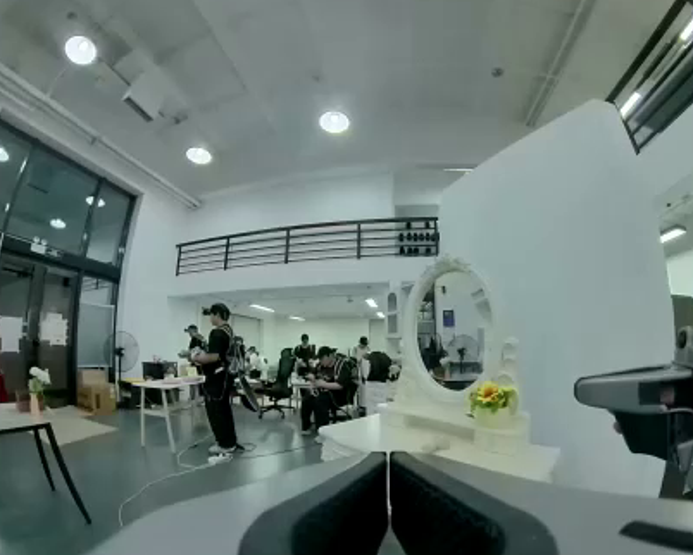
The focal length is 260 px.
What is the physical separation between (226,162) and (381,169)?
130.07 inches

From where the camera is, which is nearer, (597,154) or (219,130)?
(597,154)

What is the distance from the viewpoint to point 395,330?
3.092 meters

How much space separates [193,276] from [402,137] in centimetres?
530.6

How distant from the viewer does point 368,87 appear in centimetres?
415.0

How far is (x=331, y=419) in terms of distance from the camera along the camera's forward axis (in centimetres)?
310.5

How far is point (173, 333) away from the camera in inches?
213.53

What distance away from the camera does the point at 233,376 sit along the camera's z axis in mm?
2747

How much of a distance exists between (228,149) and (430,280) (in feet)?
18.070

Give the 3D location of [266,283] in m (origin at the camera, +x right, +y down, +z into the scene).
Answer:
(-1.601, 0.095, 5.244)

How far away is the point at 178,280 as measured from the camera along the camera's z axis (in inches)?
228.21

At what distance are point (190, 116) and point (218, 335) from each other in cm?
414.5

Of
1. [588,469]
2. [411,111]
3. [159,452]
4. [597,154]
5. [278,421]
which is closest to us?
[588,469]

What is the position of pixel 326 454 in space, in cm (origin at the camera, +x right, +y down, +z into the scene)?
(-12.0, 84.3, 108.5)

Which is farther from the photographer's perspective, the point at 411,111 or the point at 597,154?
the point at 411,111

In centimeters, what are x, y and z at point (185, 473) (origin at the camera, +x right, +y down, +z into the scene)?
(-153.9, 166.4, 180.2)

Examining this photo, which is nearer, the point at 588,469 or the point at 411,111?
the point at 588,469

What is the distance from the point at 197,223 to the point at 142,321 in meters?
2.644

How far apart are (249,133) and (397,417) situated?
5547 mm

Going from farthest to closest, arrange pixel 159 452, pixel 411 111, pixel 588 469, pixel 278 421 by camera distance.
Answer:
pixel 411 111, pixel 278 421, pixel 159 452, pixel 588 469

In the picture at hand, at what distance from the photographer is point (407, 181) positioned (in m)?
5.559

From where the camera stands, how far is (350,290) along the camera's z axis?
5.250m

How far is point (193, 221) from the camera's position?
6257mm
